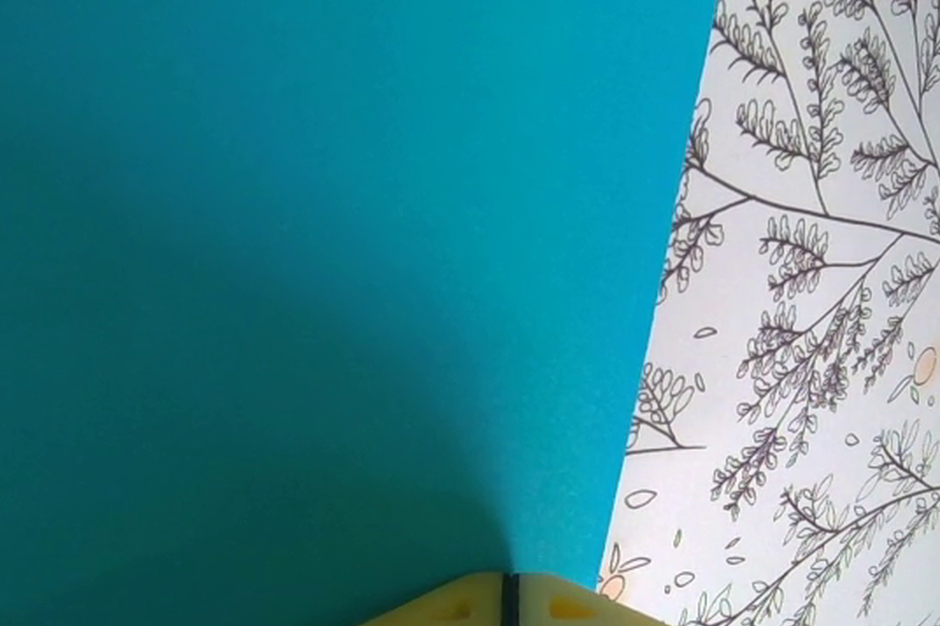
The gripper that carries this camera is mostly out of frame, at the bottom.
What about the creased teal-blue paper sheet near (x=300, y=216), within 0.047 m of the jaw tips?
No

